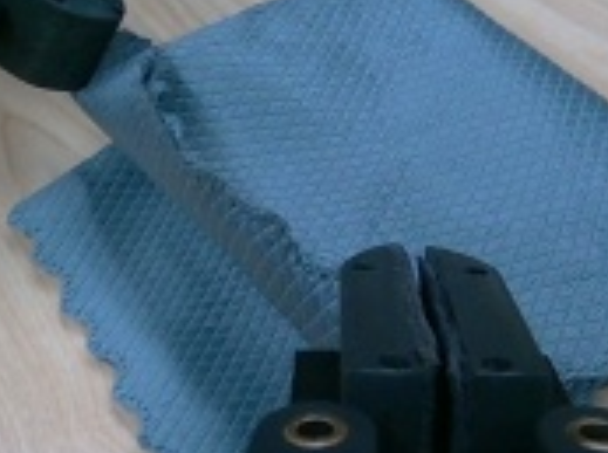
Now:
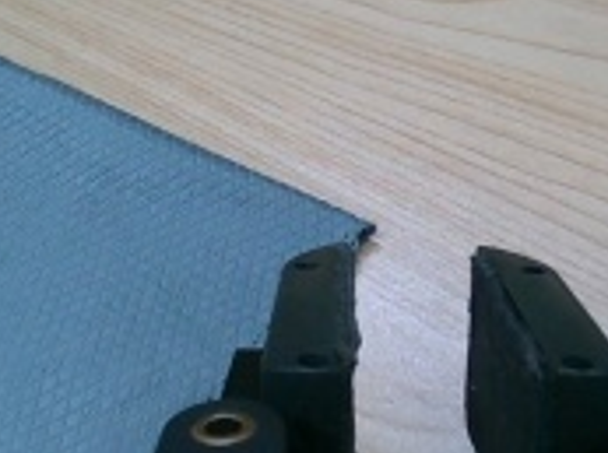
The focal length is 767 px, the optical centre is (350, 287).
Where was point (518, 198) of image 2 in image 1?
out of view
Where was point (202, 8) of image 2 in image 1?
out of view
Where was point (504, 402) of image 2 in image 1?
on the gripper
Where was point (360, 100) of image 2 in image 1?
out of view
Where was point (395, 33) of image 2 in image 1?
out of view
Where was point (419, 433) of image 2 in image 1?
out of view
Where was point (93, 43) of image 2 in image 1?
out of view
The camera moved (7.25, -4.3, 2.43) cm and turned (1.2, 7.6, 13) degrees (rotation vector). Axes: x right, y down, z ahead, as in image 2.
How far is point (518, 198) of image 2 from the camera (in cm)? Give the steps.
Match in image 1: out of view, so can't triangulate
Estimated depth ≈ 16.3 cm
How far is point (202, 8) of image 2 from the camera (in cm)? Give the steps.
Match in image 1: out of view, so can't triangulate
Estimated depth ≈ 20.9 cm
